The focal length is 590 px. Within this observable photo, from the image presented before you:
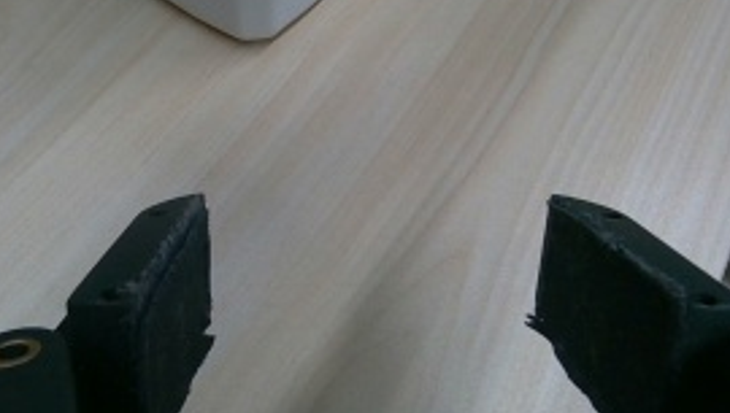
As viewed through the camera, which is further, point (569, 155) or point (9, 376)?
point (569, 155)

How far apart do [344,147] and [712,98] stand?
130mm

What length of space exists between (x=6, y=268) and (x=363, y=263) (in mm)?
99

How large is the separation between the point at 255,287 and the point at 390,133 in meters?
0.065

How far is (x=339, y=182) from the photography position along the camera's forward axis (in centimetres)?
17.9

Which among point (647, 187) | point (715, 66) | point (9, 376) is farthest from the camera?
point (715, 66)

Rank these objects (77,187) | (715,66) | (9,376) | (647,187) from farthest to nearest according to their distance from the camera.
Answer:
(715,66)
(647,187)
(77,187)
(9,376)

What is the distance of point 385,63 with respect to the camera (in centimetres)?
19.9

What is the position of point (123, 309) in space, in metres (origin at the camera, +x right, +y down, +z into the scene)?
(-0.029, 0.012, 0.068)

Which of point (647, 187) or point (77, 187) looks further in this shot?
point (647, 187)

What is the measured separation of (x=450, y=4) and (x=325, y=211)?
0.311 ft

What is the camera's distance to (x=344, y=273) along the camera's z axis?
167 mm

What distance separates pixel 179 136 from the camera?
178 mm

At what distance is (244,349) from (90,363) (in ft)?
0.290

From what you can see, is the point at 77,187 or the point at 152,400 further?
the point at 77,187

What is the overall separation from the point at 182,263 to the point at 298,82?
0.118m

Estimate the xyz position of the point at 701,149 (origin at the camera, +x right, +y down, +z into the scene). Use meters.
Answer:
(0.110, -0.019, 0.200)

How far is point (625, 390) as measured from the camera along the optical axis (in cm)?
8.1

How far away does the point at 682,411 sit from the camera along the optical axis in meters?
0.074

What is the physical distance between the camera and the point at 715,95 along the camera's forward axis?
8.30 inches

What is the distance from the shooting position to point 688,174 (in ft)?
0.640

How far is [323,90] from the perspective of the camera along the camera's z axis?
192mm

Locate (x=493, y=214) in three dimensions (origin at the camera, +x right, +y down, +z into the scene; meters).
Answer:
(0.038, 0.002, 0.180)
